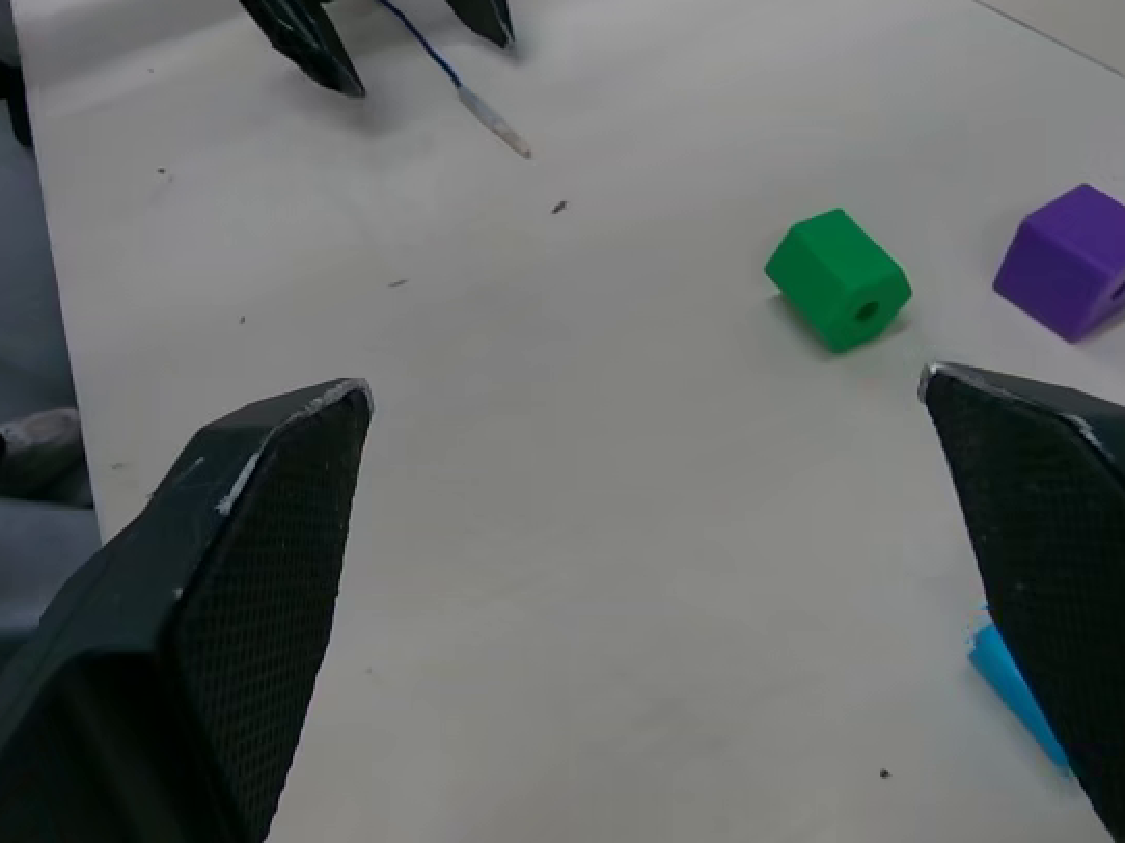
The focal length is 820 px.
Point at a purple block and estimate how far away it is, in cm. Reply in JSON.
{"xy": [1084, 252], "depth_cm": 22.0}
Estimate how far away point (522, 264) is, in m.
0.267
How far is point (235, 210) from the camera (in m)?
0.298
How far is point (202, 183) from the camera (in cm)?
31.1
